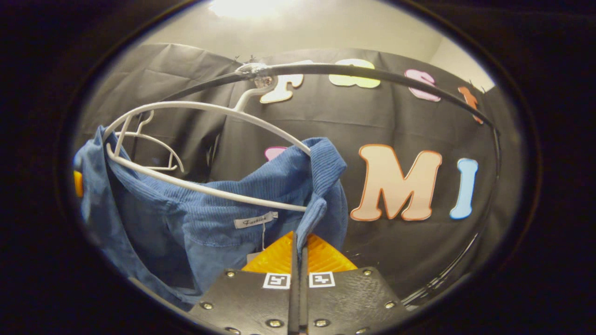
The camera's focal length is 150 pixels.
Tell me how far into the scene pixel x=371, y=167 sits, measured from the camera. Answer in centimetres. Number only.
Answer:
47.0
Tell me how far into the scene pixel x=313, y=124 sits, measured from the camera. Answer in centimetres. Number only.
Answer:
56.7
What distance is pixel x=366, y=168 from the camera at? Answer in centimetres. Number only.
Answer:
48.1
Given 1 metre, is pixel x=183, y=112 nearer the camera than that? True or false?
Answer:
true
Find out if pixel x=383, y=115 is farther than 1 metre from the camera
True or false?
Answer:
false
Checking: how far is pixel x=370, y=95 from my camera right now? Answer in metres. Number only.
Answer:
0.497
